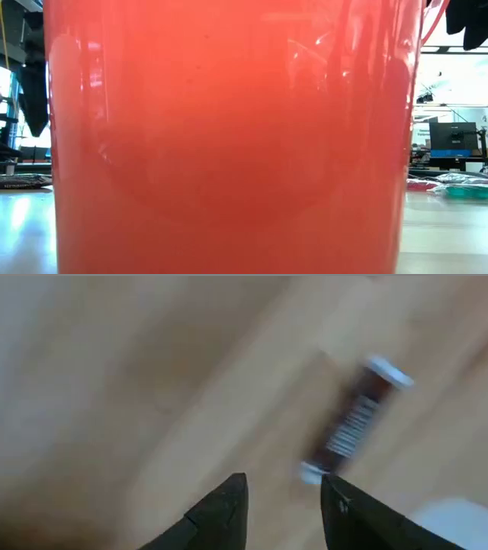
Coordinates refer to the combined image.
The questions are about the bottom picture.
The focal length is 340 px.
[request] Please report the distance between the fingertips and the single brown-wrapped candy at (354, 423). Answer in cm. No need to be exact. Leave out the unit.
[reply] 11
